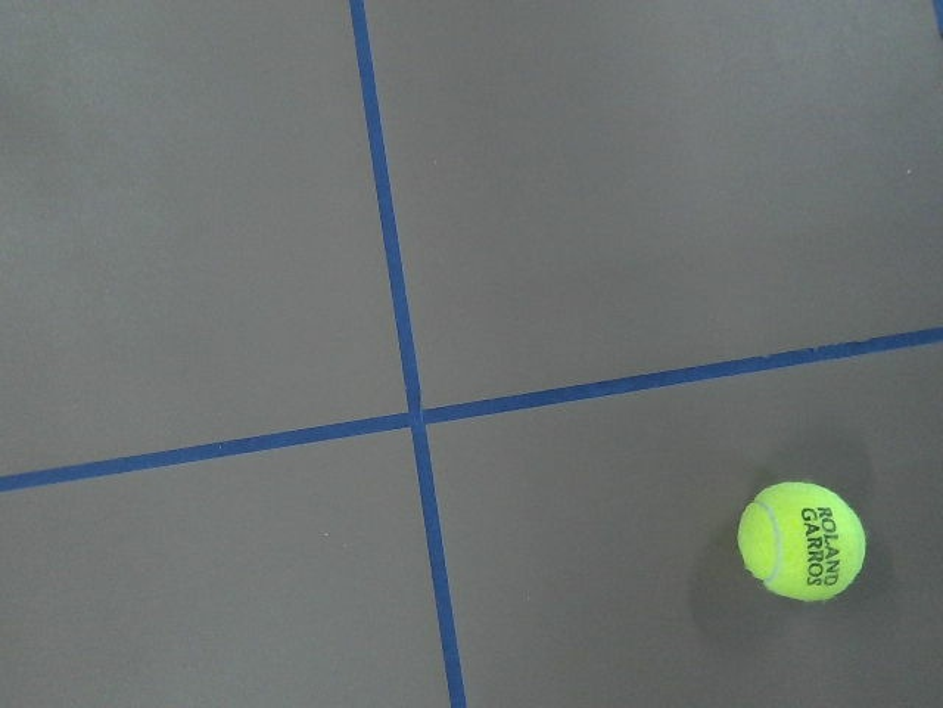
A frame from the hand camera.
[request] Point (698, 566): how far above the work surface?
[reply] It's 0 mm up.
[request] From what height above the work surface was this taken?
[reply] It's 458 mm up.
